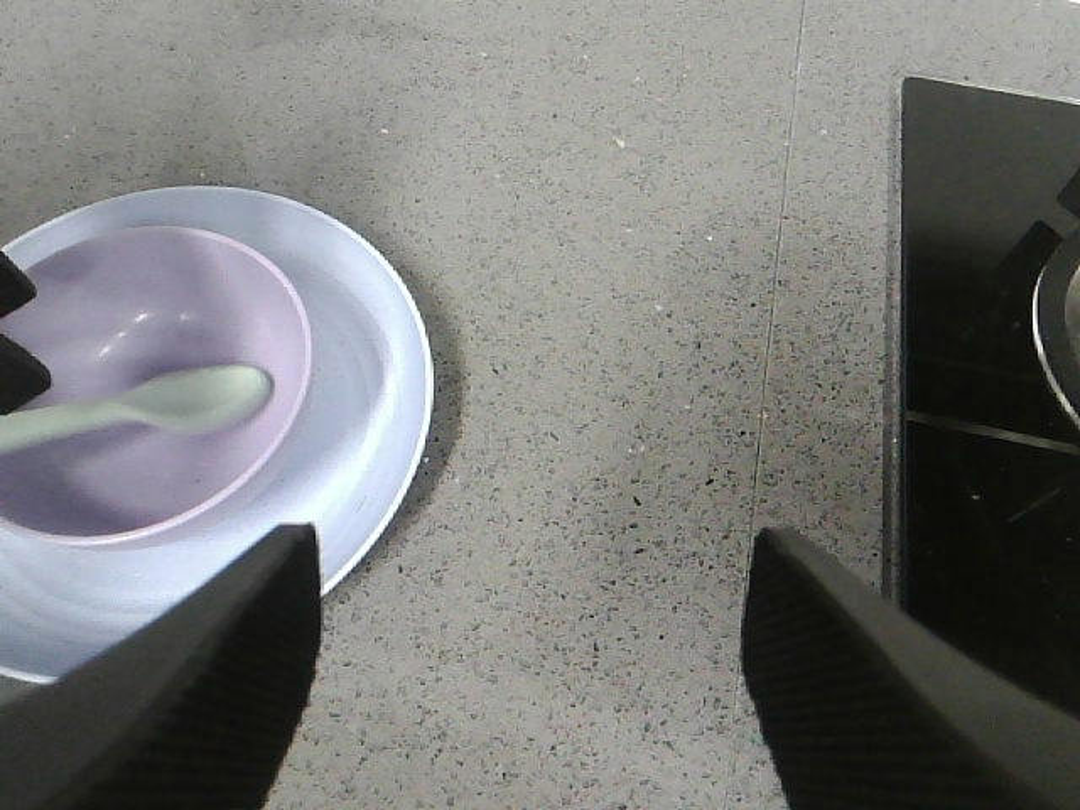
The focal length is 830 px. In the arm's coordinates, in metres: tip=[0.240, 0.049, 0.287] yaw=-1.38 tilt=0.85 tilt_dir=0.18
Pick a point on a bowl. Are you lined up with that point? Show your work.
Bowl: pixel (137, 304)
Going straight down, the gripper lands at: (522, 719)
Gap right in the picture ≈ -0.169 m
Gap up in the picture ≈ 0.165 m
Picture right, in the arm's axes = (cos(yaw), sin(yaw)) = (cos(-1.38), sin(-1.38)) = (0.190, -0.982)
Picture up, in the arm's axes = (-sin(yaw), cos(yaw)) = (0.982, 0.190)
Move = gap right × picture right + gap up × picture up = -0.169 × (0.190, -0.982) + 0.165 × (0.982, 0.190) = (0.130, 0.197) m
Goal = tip + move = (0.240, 0.049) + (0.130, 0.197) = (0.370, 0.246) m
Distance to move = √(0.130² + 0.197²) = 0.236 m
Lined up (within 0.02 m)? 0.236 ≥ 0.02, so no
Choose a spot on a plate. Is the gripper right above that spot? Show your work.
Plate: pixel (340, 473)
Going straight down, the gripper lands at: (522, 719)
Gap right in the picture ≈ -0.076 m
Gap up in the picture ≈ 0.092 m
Picture right, in the arm's axes = (cos(yaw), sin(yaw)) = (cos(-1.38), sin(-1.38)) = (0.190, -0.982)
Picture up, in the arm's axes = (-sin(yaw), cos(yaw)) = (0.982, 0.190)
Move = gap right × picture right + gap up × picture up = -0.076 × (0.190, -0.982) + 0.092 × (0.982, 0.190) = (0.076, 0.092) m
Goal = tip + move = (0.240, 0.049) + (0.076, 0.092) = (0.316, 0.141) m
Distance to move = √(0.076² + 0.092²) = 0.119 m
Lined up (within 0.02 m)? 0.119 ≥ 0.02, so no
